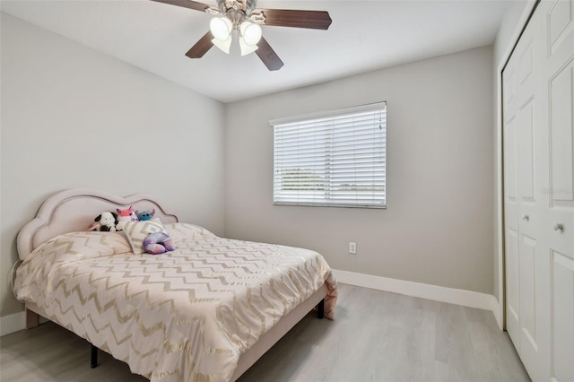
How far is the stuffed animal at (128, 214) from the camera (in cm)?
257.8
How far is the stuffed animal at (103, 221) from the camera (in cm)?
241.1
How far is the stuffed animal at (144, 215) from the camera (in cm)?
276.1
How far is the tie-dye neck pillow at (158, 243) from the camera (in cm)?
227.5
